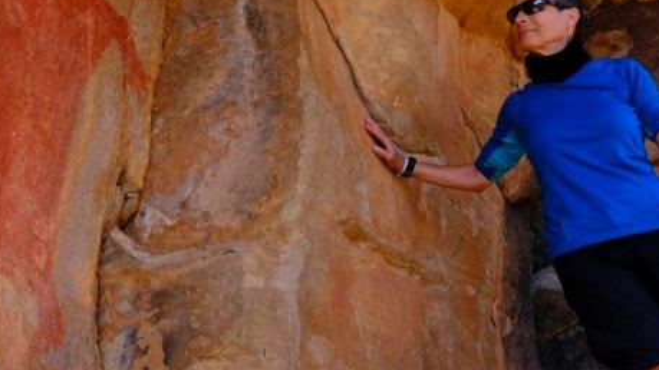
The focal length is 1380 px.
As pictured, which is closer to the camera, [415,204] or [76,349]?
[76,349]

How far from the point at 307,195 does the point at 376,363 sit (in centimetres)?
39

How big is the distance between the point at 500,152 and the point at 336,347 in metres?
0.73

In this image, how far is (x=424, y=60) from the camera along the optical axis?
3.43m

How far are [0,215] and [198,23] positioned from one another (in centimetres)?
81

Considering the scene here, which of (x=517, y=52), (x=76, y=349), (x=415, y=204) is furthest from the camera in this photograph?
(x=517, y=52)

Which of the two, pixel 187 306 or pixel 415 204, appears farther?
pixel 415 204

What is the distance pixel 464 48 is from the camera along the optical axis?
3691 mm

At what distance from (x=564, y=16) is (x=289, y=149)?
78cm

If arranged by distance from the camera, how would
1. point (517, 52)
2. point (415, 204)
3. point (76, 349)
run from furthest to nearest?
1. point (517, 52)
2. point (415, 204)
3. point (76, 349)

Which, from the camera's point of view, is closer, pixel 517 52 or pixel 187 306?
pixel 187 306

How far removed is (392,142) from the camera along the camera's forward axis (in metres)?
3.23

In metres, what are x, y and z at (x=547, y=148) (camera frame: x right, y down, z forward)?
(0.49, -0.08, 3.09)

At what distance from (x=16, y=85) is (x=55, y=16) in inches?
8.4

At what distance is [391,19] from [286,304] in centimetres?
94

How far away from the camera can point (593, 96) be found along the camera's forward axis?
311 centimetres

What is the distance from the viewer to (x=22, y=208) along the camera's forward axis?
2.58 m

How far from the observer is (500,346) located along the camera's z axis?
11.3 ft

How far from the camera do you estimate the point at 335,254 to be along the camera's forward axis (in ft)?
9.50

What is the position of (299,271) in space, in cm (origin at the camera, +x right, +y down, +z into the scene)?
(-6, 17, 277)

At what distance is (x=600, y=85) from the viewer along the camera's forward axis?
312 cm

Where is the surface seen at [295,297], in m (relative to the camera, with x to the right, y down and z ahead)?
(-0.07, 0.22, 2.73)

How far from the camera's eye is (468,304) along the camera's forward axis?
335 centimetres
